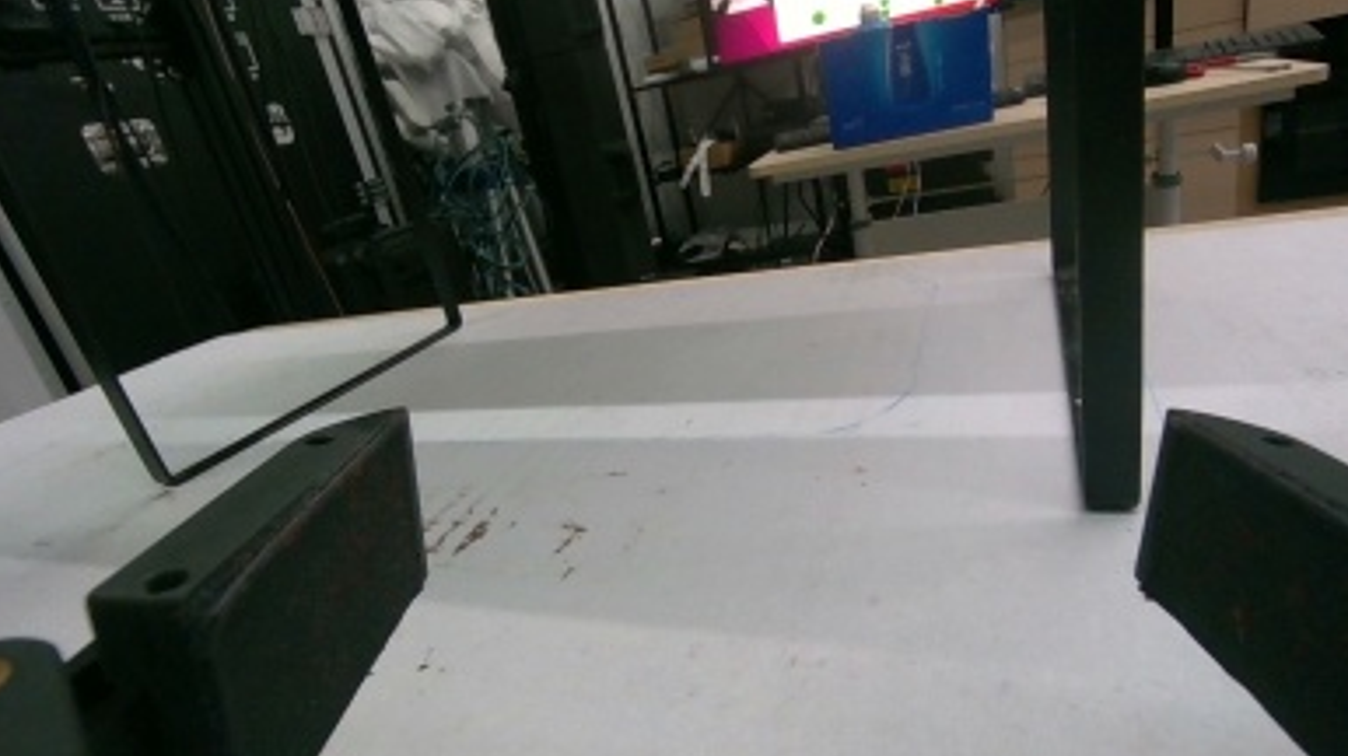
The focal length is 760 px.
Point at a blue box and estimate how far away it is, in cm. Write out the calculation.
Pixel: (905, 71)
Opposite edges: (824, 92), (990, 66)
Apparent size = sqrt((990 - 824)**2 + (92 - 66)**2) = 168 px
Real size ~ 24.4 cm
Distance = focal length * real size / apparent size = 760 * 24.4 / 168 = 110.4 cm
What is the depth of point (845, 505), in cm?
20.5
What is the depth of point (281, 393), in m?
0.431
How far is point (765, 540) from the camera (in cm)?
19.8
